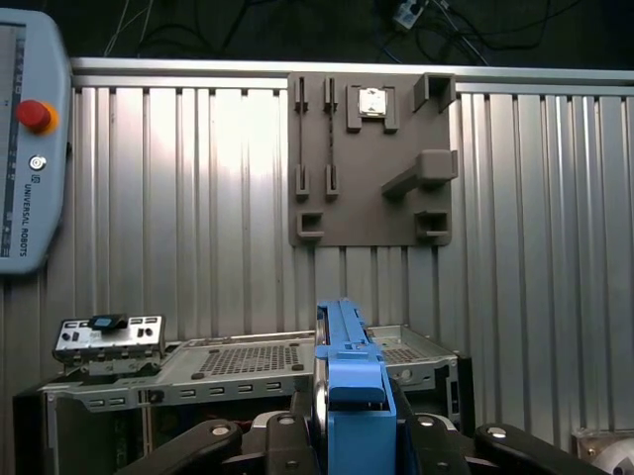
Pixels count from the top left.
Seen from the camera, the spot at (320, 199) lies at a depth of 0.484 m.
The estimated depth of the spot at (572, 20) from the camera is 1.409 m.
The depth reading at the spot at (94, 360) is 0.344 m.
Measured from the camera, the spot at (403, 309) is 0.495 m away.
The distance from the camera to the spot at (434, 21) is 1.363 m.
